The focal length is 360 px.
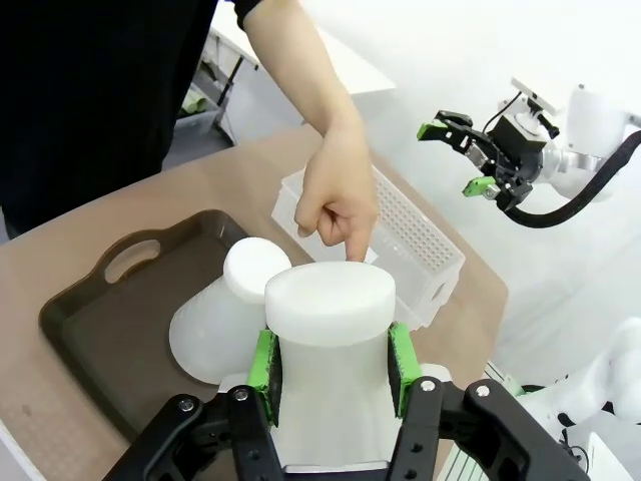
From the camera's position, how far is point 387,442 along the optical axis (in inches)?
5.63

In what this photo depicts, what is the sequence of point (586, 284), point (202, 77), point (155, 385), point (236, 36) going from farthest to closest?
point (202, 77)
point (586, 284)
point (236, 36)
point (155, 385)

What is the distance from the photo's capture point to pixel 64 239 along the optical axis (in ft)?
1.211

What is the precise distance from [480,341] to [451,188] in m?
0.988

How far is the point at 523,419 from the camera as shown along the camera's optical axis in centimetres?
8.6

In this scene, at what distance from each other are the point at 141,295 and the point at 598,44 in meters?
1.463

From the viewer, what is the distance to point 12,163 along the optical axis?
1.076 feet

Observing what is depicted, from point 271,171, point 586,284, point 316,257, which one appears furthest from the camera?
point 586,284

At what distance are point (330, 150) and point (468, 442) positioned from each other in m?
0.294

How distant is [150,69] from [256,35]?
142mm

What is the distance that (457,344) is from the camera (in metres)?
0.595

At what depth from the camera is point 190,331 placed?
32.7 centimetres

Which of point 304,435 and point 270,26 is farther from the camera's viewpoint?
point 270,26

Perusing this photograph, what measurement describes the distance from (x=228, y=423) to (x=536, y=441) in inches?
3.55

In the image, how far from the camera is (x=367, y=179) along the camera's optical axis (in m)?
0.356

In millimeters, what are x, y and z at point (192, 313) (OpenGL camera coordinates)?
(-121, -64, -325)

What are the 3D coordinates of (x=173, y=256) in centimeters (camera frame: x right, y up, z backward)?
(-18.4, -1.3, -43.1)

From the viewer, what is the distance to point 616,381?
0.531 m

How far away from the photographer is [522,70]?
3.510 ft

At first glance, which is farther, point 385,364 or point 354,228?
point 354,228

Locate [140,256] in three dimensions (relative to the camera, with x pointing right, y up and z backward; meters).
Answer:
(-0.215, -0.013, -0.399)

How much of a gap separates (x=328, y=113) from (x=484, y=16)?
113.9cm

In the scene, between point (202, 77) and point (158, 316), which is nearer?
point (158, 316)
